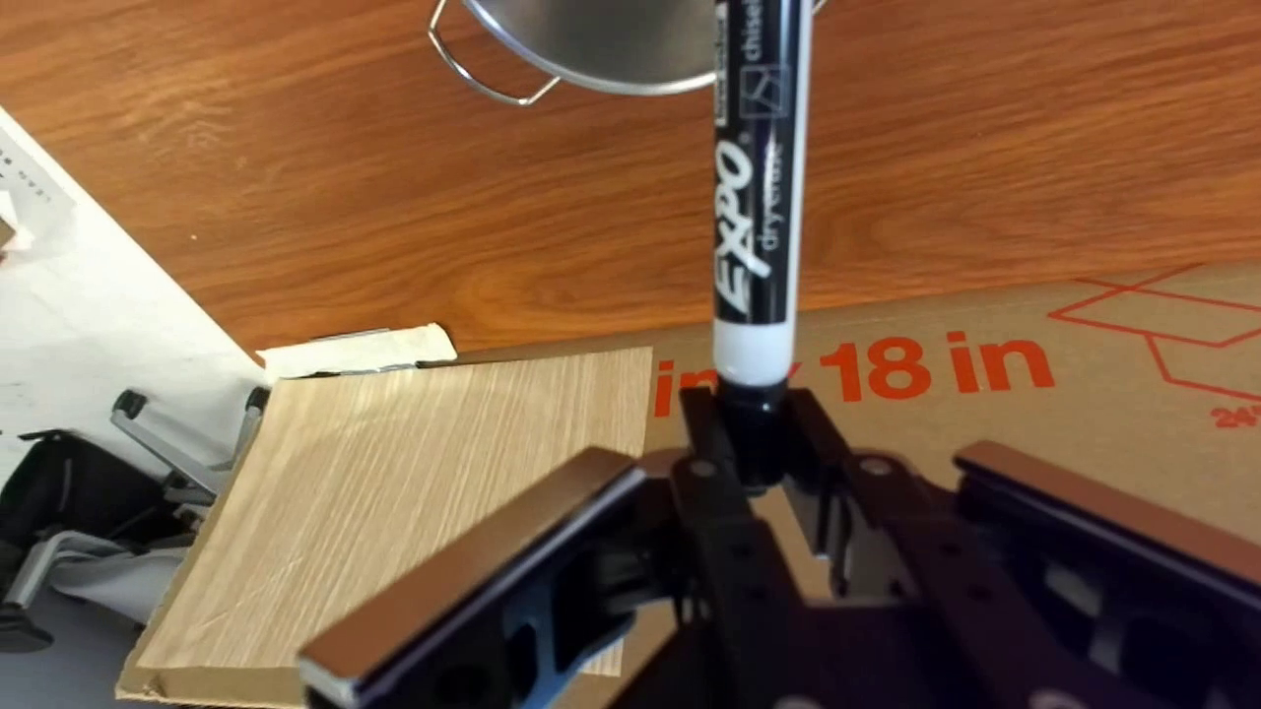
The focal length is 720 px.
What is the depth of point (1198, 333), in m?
0.27
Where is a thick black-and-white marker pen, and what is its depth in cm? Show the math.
Pixel: (763, 254)
Edges: (714, 202), (801, 204)
Size in the image = sqrt((801 - 714)^2 + (204 - 202)^2) = 87 px
Real size: about 1.6 cm
Distance from the camera = focal length * real size / size in the image = 720 * 1.6 / 87 = 13.2 cm
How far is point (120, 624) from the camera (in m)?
1.56
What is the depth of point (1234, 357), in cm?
25.7
